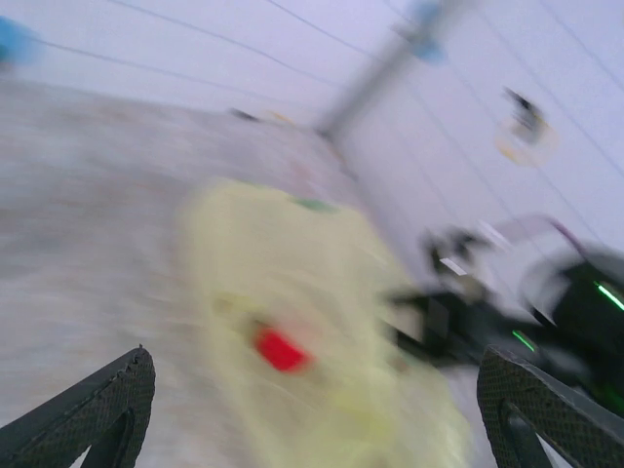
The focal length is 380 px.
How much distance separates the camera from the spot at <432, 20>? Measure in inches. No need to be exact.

Looks like 29 in.

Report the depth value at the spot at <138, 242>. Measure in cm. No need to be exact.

About 41 cm from the camera.

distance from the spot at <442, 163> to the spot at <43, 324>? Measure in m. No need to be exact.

I'd say 0.70 m.

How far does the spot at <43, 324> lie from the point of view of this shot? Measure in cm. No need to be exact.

Looks like 31 cm.

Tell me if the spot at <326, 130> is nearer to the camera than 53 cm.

no

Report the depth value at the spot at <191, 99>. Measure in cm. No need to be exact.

The camera is 61 cm from the spot at <191, 99>.

